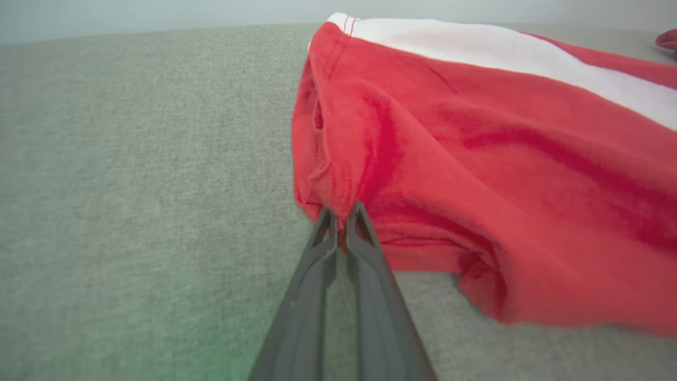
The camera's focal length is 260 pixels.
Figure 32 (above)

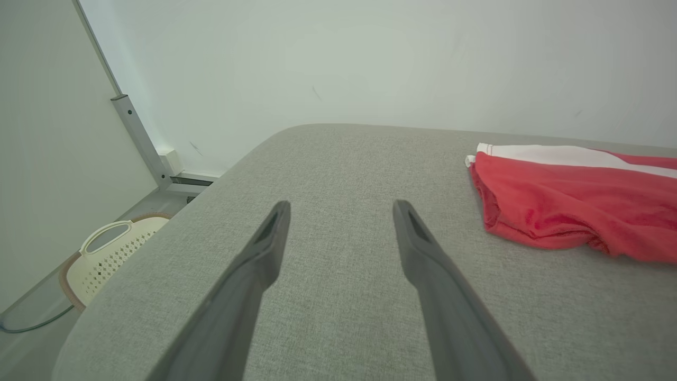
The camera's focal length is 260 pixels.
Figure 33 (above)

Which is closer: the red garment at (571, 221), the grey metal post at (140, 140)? the red garment
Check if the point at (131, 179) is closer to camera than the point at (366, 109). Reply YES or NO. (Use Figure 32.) YES
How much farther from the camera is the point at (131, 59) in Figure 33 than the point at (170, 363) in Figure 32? 682 millimeters
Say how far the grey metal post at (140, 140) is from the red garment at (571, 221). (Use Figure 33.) 1071 millimeters
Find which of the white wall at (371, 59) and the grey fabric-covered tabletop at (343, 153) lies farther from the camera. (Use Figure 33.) the white wall
